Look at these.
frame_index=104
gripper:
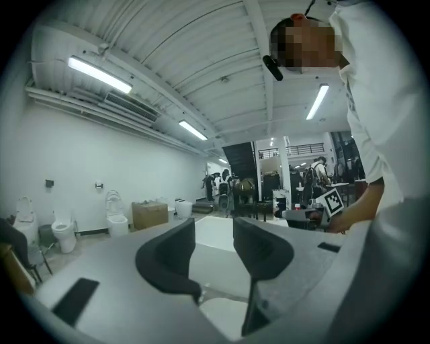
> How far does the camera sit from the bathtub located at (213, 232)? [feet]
3.3ft
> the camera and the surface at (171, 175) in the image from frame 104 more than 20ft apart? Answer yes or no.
No
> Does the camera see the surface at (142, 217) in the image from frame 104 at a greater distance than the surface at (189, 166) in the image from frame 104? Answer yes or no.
No
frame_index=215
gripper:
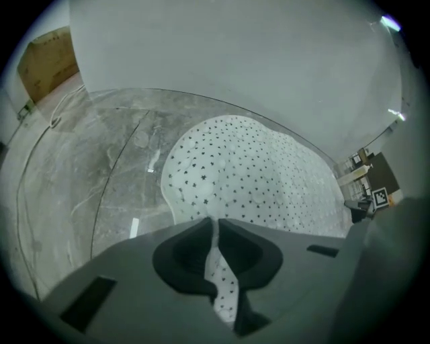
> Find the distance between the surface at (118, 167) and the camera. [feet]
0.4ft
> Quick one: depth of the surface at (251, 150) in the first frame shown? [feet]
13.8ft
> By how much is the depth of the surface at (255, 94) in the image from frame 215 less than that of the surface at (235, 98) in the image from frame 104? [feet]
5.6ft
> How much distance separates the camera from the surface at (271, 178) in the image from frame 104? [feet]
10.7ft
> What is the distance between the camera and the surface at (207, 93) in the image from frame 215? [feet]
0.8ft
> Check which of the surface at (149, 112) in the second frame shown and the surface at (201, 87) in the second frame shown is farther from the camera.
The surface at (201, 87) in the second frame shown
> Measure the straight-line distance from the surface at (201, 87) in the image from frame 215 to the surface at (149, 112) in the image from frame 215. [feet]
0.5ft
